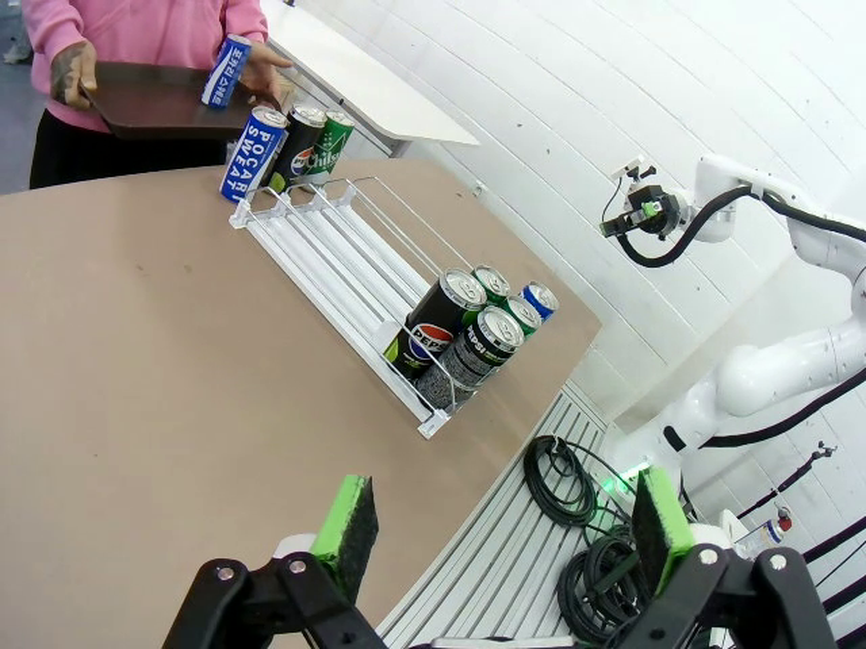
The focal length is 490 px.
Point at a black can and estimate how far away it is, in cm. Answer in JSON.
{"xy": [452, 303], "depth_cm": 49.8}
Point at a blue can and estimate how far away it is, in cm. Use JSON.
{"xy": [536, 294], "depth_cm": 61.8}
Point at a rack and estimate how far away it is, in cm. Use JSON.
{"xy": [341, 260], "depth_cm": 67.0}
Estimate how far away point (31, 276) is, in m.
0.366
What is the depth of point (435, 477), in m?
0.512
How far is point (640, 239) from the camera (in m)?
1.791
